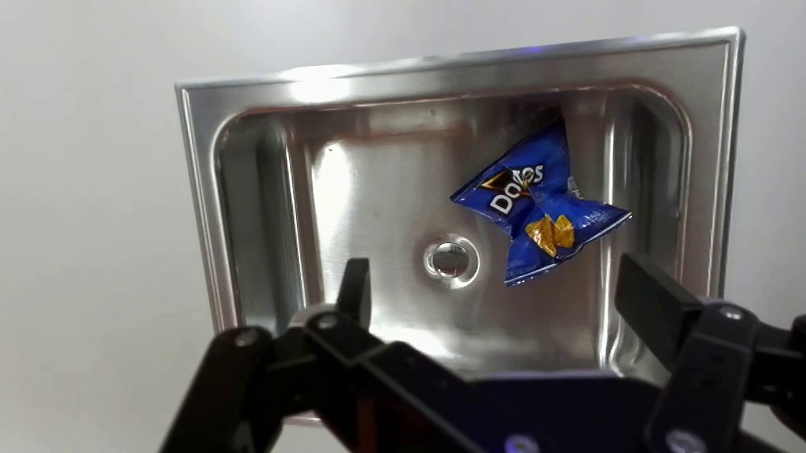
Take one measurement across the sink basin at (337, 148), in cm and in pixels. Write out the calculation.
Actual size ≈ 47.7 cm
Opposite edges: (202, 246), (729, 197)
Size in the image = √((729 - 202)² + (246 - 197)²) = 529 px
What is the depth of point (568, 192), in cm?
47.3
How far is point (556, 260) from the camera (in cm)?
45.2
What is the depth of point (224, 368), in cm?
9.8
